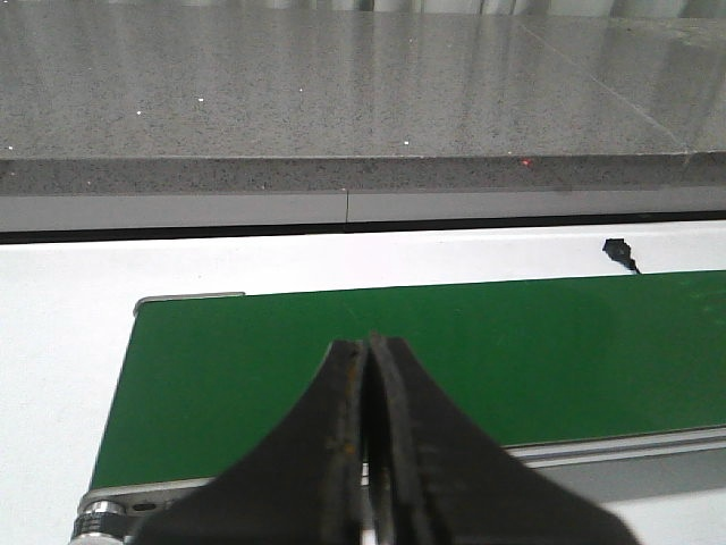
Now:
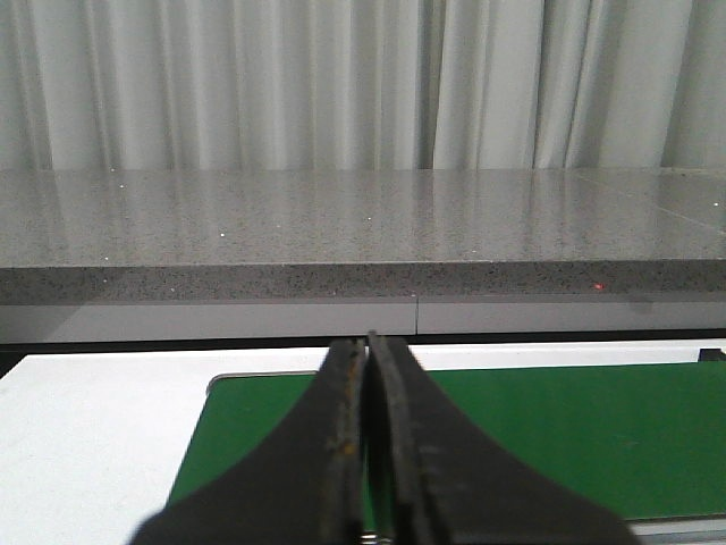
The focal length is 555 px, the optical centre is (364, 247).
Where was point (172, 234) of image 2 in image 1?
[82, 109]
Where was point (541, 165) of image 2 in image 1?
[489, 9]
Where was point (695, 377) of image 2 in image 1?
[590, 293]
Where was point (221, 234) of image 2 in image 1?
[138, 111]
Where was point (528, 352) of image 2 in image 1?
[450, 242]
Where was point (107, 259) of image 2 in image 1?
[11, 149]
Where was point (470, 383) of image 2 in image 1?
[389, 303]
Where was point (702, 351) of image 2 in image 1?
[608, 241]
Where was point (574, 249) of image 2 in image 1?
[504, 140]
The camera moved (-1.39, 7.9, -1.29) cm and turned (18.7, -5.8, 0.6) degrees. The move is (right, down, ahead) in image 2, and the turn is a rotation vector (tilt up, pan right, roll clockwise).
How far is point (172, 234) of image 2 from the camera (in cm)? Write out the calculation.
In image 1: (82, 109)
Lens distortion: small
With the camera's turn undone = (82, 109) rotated by (-18.7, 5.8, -0.6) degrees = (155, 298)
Disparity in y = 298 - 234 = 64 px
Pixels from centre = 298 - 247 = 51 px
Depth = (focal length × move down - pixels from centre × move ahead) / disparity = (555 × 7.9 - 51 × (-1.29)) / 64 = (4384.5 - (-65.79)) / 64 = 4450.29 / 64 = 69.5 cm
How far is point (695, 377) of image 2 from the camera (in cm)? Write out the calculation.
In image 1: (590, 293)
Lens distortion: small
With the camera's turn undone = (590, 293) rotated by (-18.7, 5.8, -0.6) degrees = (684, 492)
Disparity in y = 492 - 377 = 115 px
Pixels from centre = 492 - 247 = 245 px
Depth = (focal length × move down - pixels from centre × move ahead) / disparity = (555 × 7.9 - 245 × (-1.29)) / 115 = (4384.5 - (-316.05)) / 115 = 4700.55 / 115 = 40.9 cm
